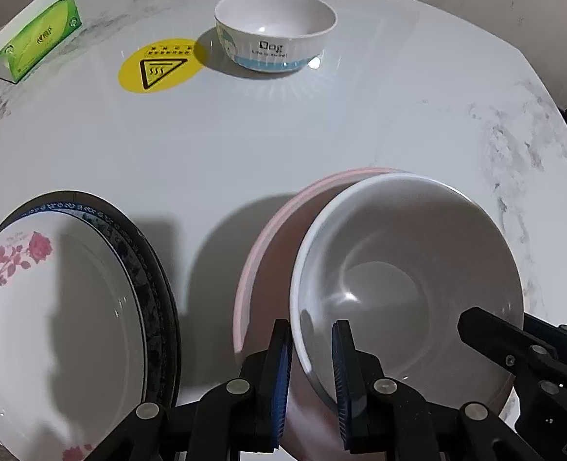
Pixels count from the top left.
1. Find the distance between pixel (x=288, y=371) and the camera.
3.7 inches
2. Is pixel (x=282, y=20) at a shallower depth than pixel (x=167, y=220)? (yes/no)
no
3. Depth ordering question: pixel (x=136, y=246) in front of pixel (x=469, y=136) relative to the camera? (yes/no)
yes
4. Tell me the distance between the camera and pixel (x=430, y=157).
10.1 inches
